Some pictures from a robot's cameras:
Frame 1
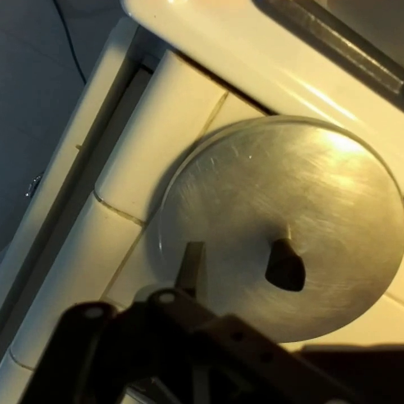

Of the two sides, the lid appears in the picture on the right.
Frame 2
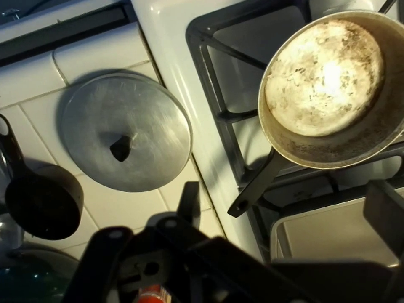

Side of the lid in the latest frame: left.
